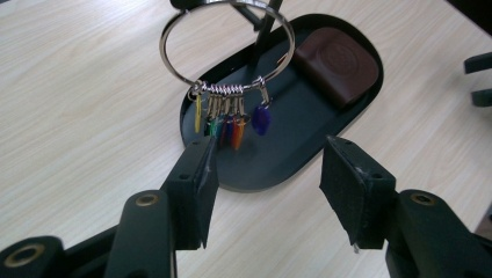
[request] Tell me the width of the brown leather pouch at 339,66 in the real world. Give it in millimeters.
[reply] about 104 millimeters
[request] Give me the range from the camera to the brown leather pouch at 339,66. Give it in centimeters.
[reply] about 32.4 centimeters
